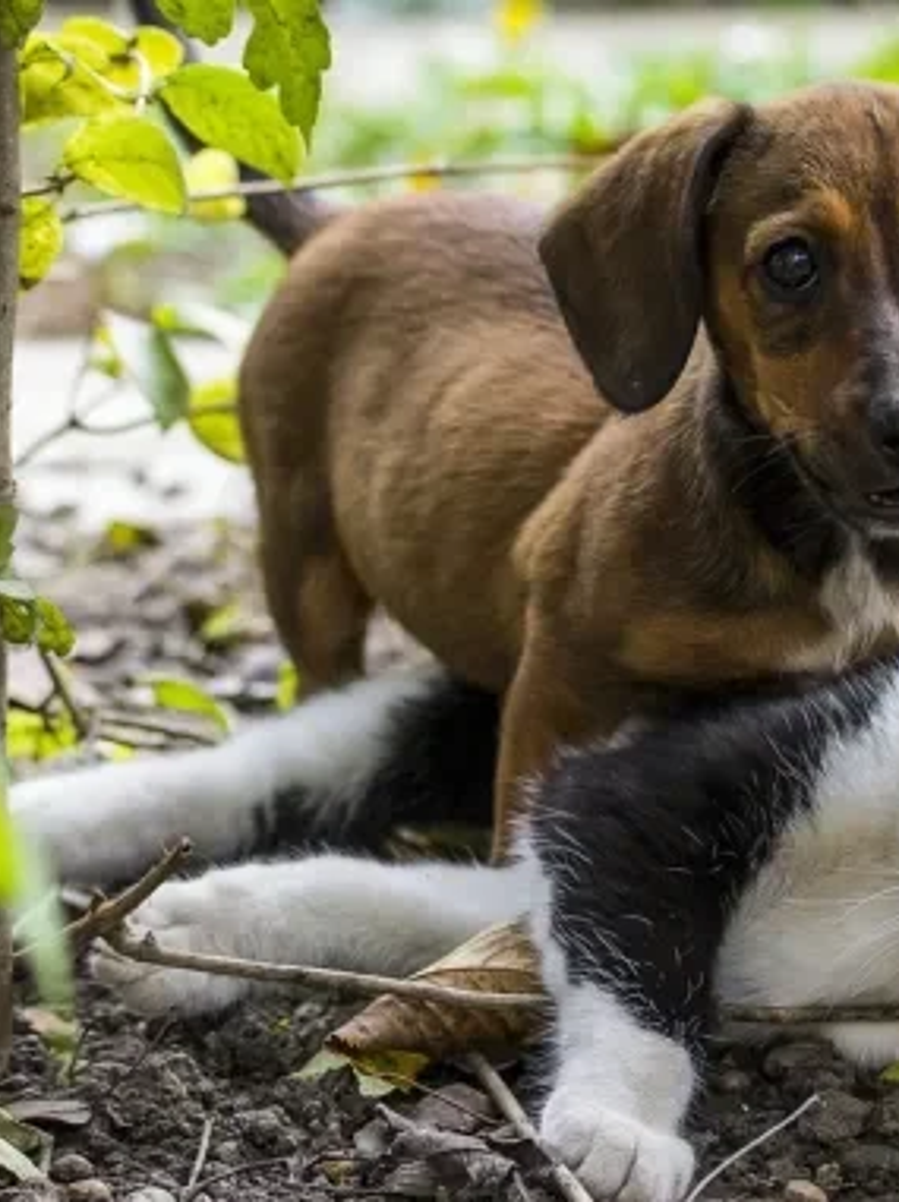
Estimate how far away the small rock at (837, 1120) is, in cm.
261.9
